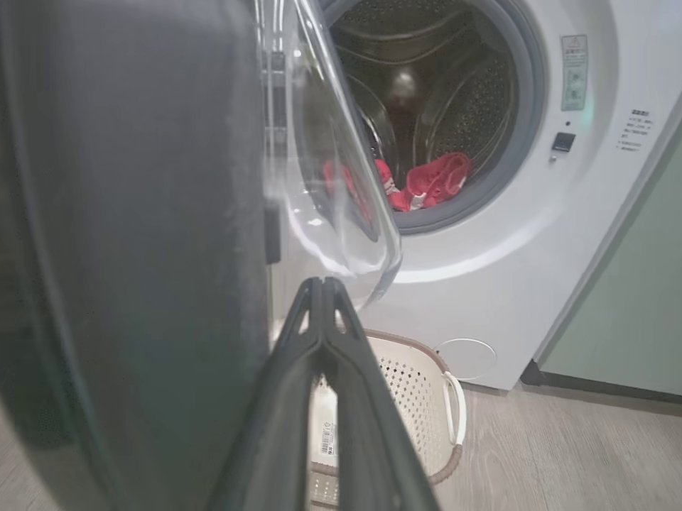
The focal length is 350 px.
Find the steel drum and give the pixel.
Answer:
(447, 91)

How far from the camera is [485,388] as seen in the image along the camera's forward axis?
736 millimetres

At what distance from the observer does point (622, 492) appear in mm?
567

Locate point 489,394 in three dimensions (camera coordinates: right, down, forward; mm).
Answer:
(311, 292, 722)

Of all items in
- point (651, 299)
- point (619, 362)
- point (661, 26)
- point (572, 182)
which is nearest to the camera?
point (661, 26)

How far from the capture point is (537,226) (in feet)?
1.675

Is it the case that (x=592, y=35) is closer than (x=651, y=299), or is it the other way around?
(x=592, y=35)

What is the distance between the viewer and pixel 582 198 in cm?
47.5

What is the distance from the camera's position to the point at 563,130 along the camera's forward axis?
455 millimetres

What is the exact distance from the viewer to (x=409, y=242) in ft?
1.888

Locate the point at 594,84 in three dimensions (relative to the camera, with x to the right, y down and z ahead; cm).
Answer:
(30.5, -20.7, 42.1)

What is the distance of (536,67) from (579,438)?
0.663 metres

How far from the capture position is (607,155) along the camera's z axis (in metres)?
0.442

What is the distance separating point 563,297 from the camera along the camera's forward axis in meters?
0.559

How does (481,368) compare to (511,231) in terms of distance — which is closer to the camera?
(511,231)

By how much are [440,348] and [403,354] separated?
0.092 metres

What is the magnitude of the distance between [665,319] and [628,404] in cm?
28.4

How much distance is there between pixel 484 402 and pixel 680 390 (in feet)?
1.213
